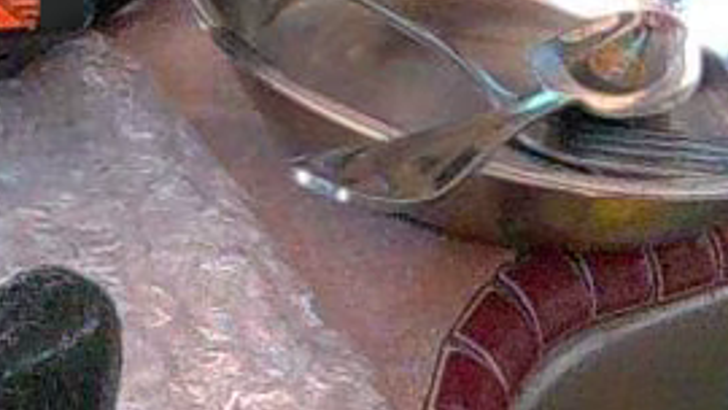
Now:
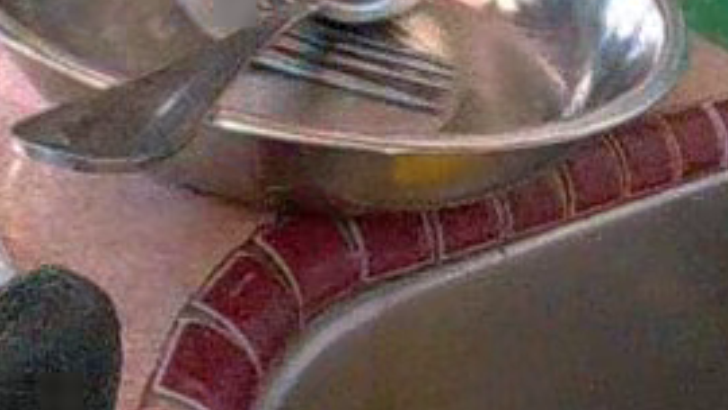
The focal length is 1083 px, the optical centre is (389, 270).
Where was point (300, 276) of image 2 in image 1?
[539, 310]
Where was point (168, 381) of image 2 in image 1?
[439, 405]
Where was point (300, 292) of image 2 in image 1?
[540, 325]
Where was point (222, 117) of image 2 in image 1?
[497, 168]
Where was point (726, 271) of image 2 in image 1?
out of view
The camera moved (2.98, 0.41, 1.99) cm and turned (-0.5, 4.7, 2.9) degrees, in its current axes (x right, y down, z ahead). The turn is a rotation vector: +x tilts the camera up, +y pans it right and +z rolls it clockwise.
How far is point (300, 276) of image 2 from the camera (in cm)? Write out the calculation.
Same point in image 1: (539, 310)
Lens distortion: small
Corrected for the turn = (539, 310) rotated by (0.5, -4.7, -2.9) degrees = (451, 295)
Disparity in x = 451 - 300 = 151 px
Pixels from centre = 451 - 389 = 62 px
Depth = (focal length * move right - pixels from centre * move ahead) / disparity = (1083 * 2.98 - 62 * 1.99) / 151 = (3227.34 - 123.38) / 151 = 3103.96 / 151 = 20.6 cm
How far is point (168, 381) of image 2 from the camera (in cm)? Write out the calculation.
Same point in image 1: (439, 405)
Lens distortion: small
Corrected for the turn = (439, 405) rotated by (0.5, -4.7, -2.9) degrees = (357, 395)
Disparity in x = 357 - 168 = 189 px
Pixels from centre = 357 - 389 = -32 px
Depth = (focal length * move right - pixels from centre * move ahead) / disparity = (1083 * 2.98 - (-32) * 1.99) / 189 = (3227.34 - (-63.68)) / 189 = 3291.02 / 189 = 17.4 cm
